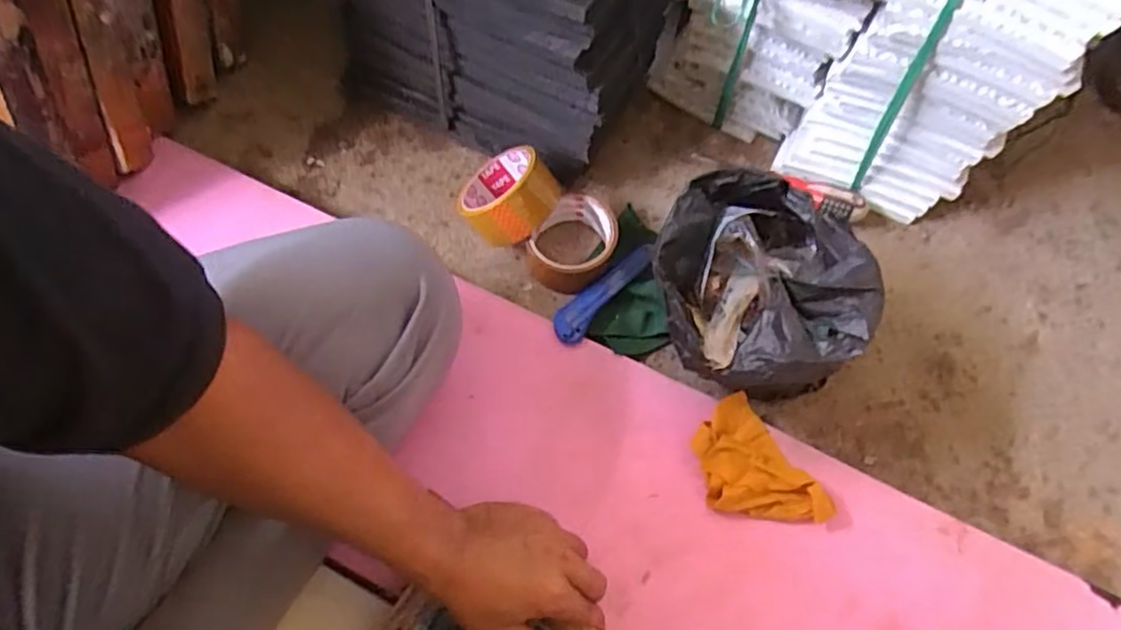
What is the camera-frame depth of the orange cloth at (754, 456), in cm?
58.5
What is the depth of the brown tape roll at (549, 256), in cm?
65.7
